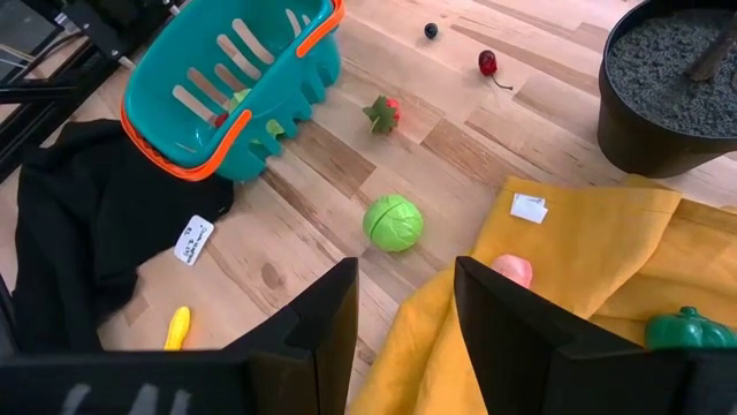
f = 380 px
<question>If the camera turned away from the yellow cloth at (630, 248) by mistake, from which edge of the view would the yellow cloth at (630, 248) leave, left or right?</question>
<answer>right</answer>
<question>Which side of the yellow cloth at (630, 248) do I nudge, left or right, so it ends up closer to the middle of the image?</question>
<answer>right</answer>
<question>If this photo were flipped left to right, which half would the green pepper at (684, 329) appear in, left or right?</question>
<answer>left</answer>
